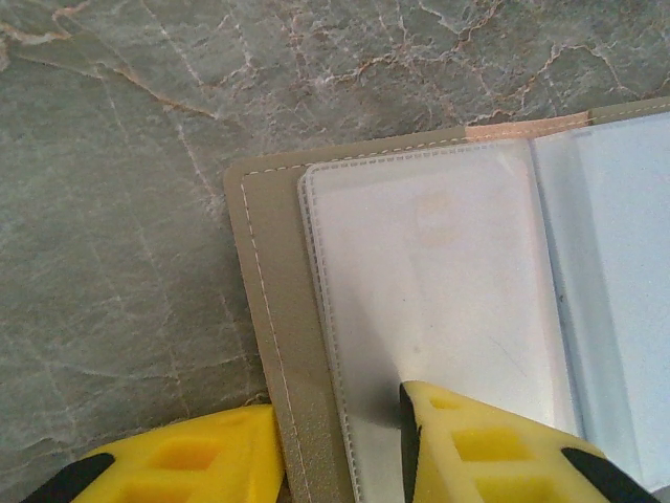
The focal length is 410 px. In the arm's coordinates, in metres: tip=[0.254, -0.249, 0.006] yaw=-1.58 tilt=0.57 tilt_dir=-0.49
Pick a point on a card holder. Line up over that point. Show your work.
Card holder: pixel (274, 314)
Going straight down, the gripper lands at: (335, 405)
Offset right in the picture: about -0.013 m
Offset up in the picture: about 0.021 m
Picture right, in the arm's axes = (cos(yaw), sin(yaw)) = (cos(-1.58), sin(-1.58)) = (-0.009, -1.000)
Picture up, in the arm's axes = (-sin(yaw), cos(yaw)) = (1.000, -0.009)
Move = offset right * picture right + offset up * picture up = -0.013 * (-0.009, -1.000) + 0.021 * (1.000, -0.009) = (0.021, 0.013) m
New position = tip + move = (0.254, -0.249) + (0.021, 0.013) = (0.275, -0.236) m
Distance to move = sqrt(0.021^2 + 0.013^2) = 0.025 m
Lined up before the move (within 0.02 m)? 0.025 >= 0.02, so no
